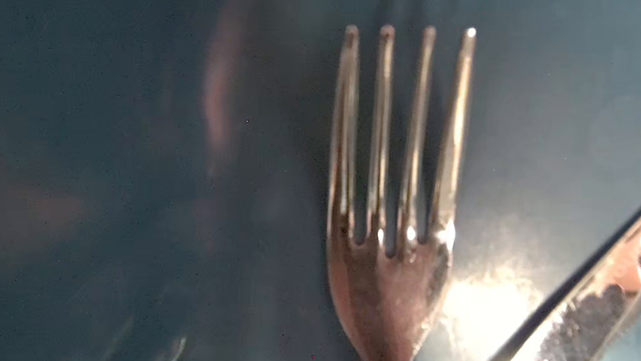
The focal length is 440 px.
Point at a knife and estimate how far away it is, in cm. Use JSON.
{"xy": [584, 317], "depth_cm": 8.5}
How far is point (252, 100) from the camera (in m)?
0.069
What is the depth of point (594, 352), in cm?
8.8
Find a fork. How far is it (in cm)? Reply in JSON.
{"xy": [388, 273], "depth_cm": 7.8}
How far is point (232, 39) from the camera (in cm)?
6.6
